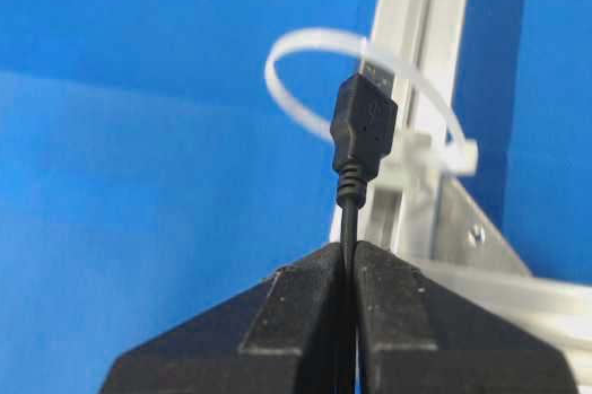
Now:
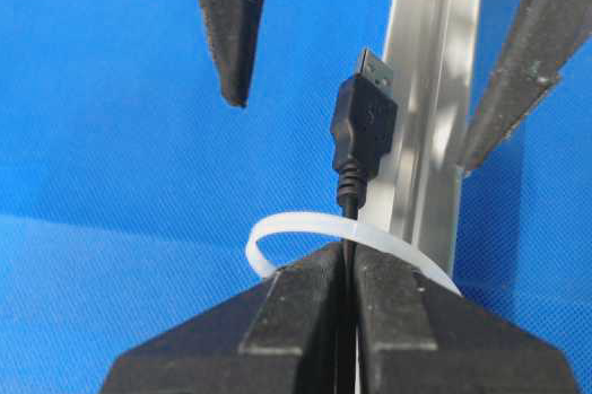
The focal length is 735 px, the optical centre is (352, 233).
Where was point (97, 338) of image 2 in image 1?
[130, 184]
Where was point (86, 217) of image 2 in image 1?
[119, 84]
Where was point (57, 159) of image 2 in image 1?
[92, 35]
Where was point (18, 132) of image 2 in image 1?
[57, 11]
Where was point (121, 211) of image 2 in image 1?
[151, 79]
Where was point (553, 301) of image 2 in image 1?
[543, 161]
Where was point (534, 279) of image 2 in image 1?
[528, 142]
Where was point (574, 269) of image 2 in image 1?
[564, 134]
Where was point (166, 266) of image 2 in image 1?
[192, 126]
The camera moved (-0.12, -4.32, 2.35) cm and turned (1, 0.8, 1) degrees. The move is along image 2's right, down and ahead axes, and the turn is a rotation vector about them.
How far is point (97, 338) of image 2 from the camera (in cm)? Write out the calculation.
In image 1: (130, 184)
Lens distortion: small
Without the rotation = (130, 184) rotated by (-1, -0.8, -1) degrees = (118, 201)
Parallax in y = 201 − 338 = -137 px
Pixels from centre = 201 − 233 = -32 px
Depth = (focal length × move down − pixels from centre × move ahead) ÷ parallax = (735 × (-4.32) − (-32) × 2.35) ÷ (-137) = (-3175.2 − (-75.2)) ÷ (-137) = -3100 ÷ (-137) = 22.6 cm
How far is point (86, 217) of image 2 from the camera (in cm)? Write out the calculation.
In image 1: (119, 84)
Lens distortion: small
Without the rotation = (119, 84) rotated by (-1, -0.8, -1) degrees = (106, 101)
Parallax in y = 101 − 217 = -116 px
Pixels from centre = 101 − 233 = -132 px
Depth = (focal length × move down − pixels from centre × move ahead) ÷ parallax = (735 × (-4.32) − (-132) × 2.35) ÷ (-116) = (-3175.2 − (-310.2)) ÷ (-116) = -2865 ÷ (-116) = 24.7 cm
